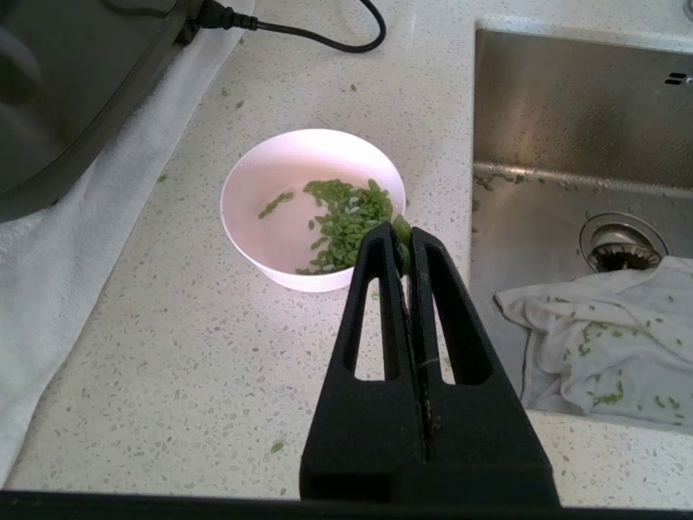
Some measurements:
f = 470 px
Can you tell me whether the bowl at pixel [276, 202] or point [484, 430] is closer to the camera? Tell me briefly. Point [484, 430].
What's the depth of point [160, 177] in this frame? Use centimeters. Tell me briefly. Around 36.2 cm.
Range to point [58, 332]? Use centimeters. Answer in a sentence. It's about 29.7 cm away.
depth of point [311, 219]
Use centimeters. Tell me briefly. Approximately 32.9 cm.
